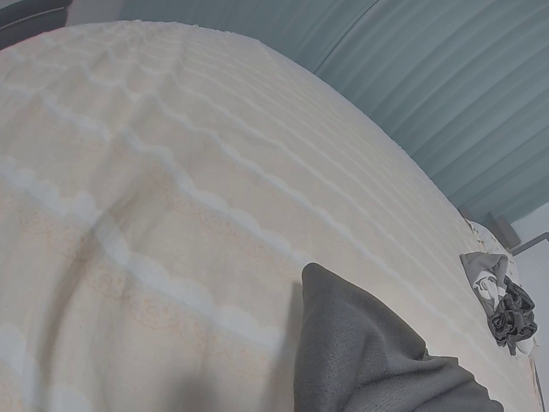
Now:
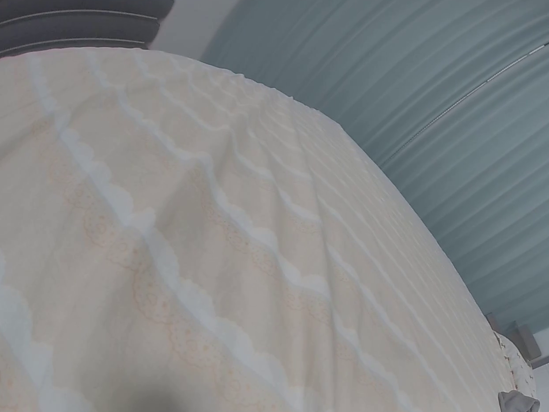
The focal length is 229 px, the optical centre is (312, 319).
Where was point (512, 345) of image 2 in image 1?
[485, 230]
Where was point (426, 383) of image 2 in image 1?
[296, 167]
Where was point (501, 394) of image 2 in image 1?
[464, 256]
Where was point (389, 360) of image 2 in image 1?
[231, 137]
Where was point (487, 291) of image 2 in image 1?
[454, 182]
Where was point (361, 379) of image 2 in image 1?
[182, 134]
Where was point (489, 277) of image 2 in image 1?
[452, 167]
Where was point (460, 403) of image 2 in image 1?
[370, 211]
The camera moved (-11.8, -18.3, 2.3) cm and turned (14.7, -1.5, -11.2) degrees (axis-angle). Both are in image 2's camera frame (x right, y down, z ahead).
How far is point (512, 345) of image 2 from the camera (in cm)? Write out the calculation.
Same point in image 1: (485, 230)
Lens distortion: too large to triangulate
Depth by eye ≈ 111.0 cm
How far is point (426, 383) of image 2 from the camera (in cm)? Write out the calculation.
Same point in image 1: (296, 167)
Lens distortion: too large to triangulate
Depth by eye ≈ 24.6 cm
